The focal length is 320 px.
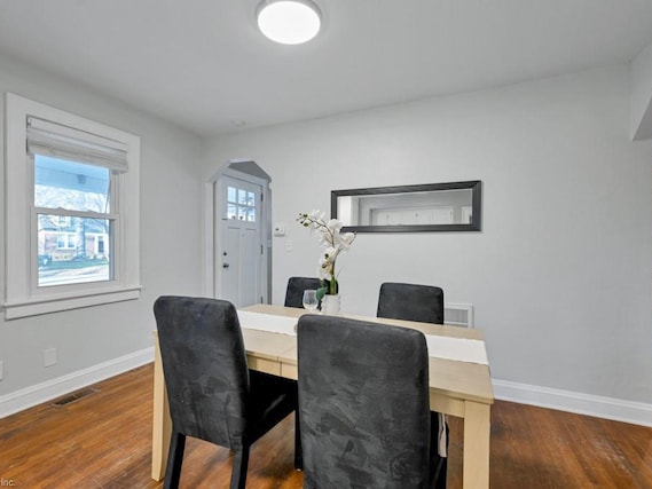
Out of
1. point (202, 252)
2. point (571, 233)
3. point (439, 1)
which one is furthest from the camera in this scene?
point (202, 252)

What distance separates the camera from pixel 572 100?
7.29 feet

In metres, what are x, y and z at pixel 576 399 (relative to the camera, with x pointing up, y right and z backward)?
(-1.09, 1.77, -2.19)

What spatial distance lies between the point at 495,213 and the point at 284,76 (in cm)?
191

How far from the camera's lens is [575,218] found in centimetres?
221

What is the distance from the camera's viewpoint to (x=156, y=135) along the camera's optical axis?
3253 mm

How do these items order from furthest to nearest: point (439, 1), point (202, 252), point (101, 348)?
point (202, 252), point (101, 348), point (439, 1)

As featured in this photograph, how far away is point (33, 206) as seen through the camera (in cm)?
239

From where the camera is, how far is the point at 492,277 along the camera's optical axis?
96.6 inches

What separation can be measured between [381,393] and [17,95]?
2.98 meters

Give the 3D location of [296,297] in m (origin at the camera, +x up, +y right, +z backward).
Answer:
(-0.38, -0.21, -2.35)

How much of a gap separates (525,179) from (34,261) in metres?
3.63

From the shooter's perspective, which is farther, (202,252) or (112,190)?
(202,252)

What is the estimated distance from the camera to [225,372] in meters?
1.30

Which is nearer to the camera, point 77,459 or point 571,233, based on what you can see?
point 77,459

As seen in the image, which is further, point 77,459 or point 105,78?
point 105,78

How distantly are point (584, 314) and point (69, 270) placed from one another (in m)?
3.90

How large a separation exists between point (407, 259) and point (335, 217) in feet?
2.59

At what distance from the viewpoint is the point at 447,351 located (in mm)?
1380

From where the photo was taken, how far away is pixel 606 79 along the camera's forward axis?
6.98ft

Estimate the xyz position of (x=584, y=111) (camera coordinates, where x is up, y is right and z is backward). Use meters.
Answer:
(0.94, 1.83, -2.19)

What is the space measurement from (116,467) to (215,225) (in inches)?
101

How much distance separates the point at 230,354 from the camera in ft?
4.25
